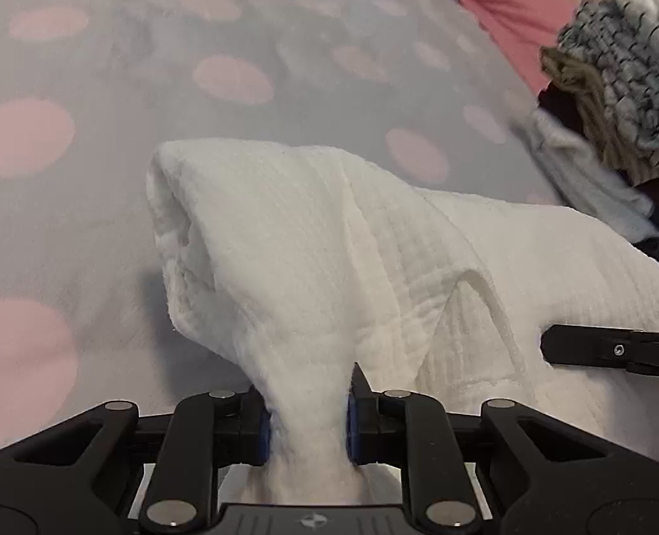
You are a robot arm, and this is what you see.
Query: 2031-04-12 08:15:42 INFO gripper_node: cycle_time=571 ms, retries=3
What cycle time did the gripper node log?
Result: The gripper node logged a cycle time of 571 ms.
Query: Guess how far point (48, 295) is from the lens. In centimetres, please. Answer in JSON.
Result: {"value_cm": 20.2}
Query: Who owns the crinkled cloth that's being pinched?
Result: I can't tell from the photo who owns it.
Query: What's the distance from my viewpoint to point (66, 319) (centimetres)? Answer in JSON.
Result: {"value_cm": 20.1}
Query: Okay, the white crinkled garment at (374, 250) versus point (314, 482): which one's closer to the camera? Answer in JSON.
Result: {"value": "point (314, 482)"}
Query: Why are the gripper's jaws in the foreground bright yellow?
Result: They're black, not yellow.
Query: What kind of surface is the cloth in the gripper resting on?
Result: Grey fabric with pink dots
